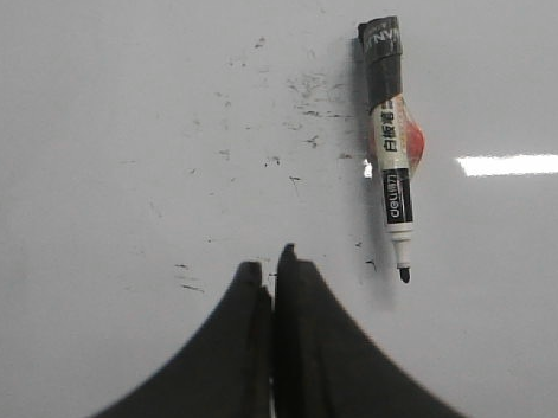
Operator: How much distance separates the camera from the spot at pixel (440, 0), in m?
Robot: 0.320 meters
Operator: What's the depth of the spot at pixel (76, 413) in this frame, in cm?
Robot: 33.3 centimeters
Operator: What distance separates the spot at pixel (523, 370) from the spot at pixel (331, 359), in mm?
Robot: 273 millimeters
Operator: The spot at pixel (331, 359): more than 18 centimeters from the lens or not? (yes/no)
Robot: No
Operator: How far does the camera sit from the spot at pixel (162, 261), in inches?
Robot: 13.0 inches
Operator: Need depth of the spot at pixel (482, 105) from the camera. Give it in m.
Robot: 0.318 meters
